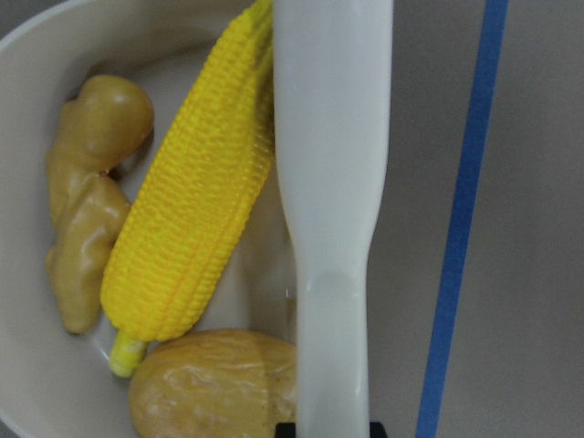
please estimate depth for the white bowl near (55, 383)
about 20.6 cm
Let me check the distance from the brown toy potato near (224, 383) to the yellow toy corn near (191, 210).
about 7.8 cm
